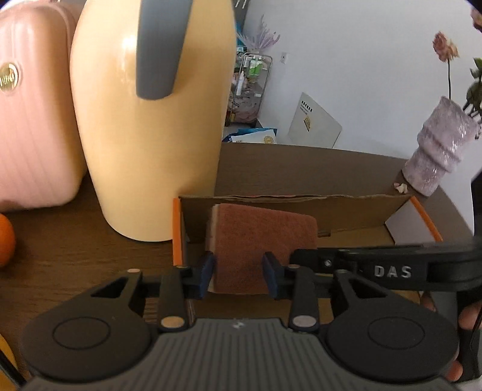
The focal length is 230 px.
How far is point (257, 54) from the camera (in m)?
1.55
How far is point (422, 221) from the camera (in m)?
0.24
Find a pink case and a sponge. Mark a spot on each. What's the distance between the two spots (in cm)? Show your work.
Pink case: at (54, 178), depth: about 17.7 cm
Sponge: at (241, 232), depth: about 15.8 cm
Difference in the image plane: about 20.3 cm
Depth difference = 17.7 - 15.8 = 1.9 cm
Straight-line distance = sqrt(difference in the image plane^2 + depth difference^2) = sqrt(20.3^2 + 1.9^2) = 20.4 cm
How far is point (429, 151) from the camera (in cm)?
36.5
